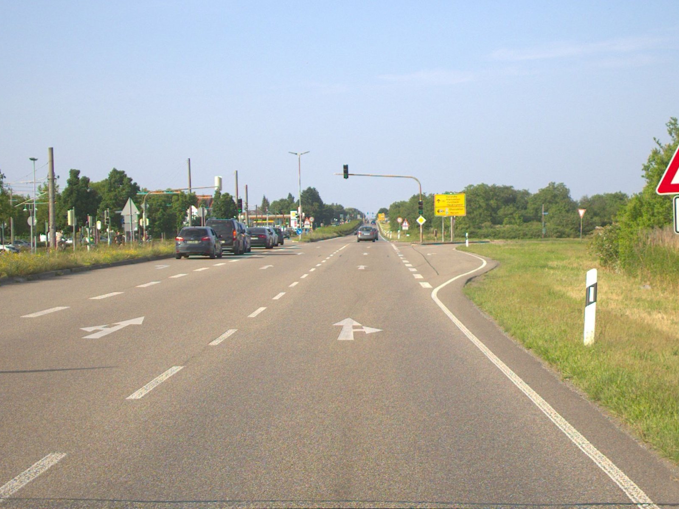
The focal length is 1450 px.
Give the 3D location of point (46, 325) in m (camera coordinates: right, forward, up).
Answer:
(-4.37, 21.75, -1.05)

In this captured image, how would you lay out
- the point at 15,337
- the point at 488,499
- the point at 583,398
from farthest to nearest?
the point at 15,337, the point at 583,398, the point at 488,499

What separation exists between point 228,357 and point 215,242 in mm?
48617

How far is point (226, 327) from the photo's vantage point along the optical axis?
69.9 ft

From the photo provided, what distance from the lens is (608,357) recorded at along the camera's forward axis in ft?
50.0

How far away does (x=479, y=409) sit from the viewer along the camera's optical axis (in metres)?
12.2

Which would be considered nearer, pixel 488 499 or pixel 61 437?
pixel 488 499

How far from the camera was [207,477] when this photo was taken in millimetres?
8740

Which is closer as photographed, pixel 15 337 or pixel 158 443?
pixel 158 443

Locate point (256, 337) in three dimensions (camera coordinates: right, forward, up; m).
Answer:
(-1.10, 19.26, -1.10)

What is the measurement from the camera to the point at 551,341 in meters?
17.6

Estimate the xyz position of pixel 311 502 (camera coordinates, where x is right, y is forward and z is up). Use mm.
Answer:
(-152, 7941, -1345)

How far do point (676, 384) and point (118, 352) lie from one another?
7.13m

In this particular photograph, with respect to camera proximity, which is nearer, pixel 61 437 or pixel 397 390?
pixel 61 437

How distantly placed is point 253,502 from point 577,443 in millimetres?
2985

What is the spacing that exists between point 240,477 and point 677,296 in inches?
838

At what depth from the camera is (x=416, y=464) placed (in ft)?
30.4

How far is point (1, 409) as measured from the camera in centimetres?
1182

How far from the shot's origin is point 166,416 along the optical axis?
37.5ft

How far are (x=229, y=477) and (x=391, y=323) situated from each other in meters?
14.0

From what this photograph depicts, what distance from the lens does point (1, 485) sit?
8333mm

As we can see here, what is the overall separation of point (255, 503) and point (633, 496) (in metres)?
2.12

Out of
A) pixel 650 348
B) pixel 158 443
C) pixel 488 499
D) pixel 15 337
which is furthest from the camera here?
pixel 15 337
